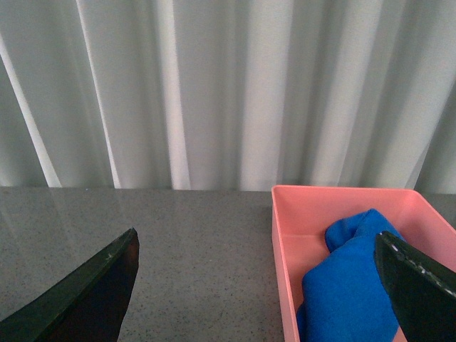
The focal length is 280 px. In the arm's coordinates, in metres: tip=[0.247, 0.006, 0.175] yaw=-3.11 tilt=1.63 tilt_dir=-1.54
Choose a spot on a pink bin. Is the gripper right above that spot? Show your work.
Pink bin: at (281, 249)
Where the gripper would land: below the image
Offset right in the image ≈ 0.056 m
Offset up in the image ≈ 0.200 m
Image right, in the arm's axes = (cos(yaw), sin(yaw)) = (cos(-3.11), sin(-3.11)) = (-1.000, -0.032)
Image up, in the arm's axes = (-sin(yaw), cos(yaw)) = (0.032, -1.000)
Move = offset right * image right + offset up * image up = 0.056 * (-1.000, -0.032) + 0.200 * (0.032, -1.000) = (-0.050, -0.202) m
Target = tip + move = (0.247, 0.006) + (-0.050, -0.202) = (0.197, -0.196) m
Distance to move = sqrt((-0.050)^2 + (-0.202)^2) = 0.208 m
Lined up (within 0.02 m)? 0.208 >= 0.02, so no
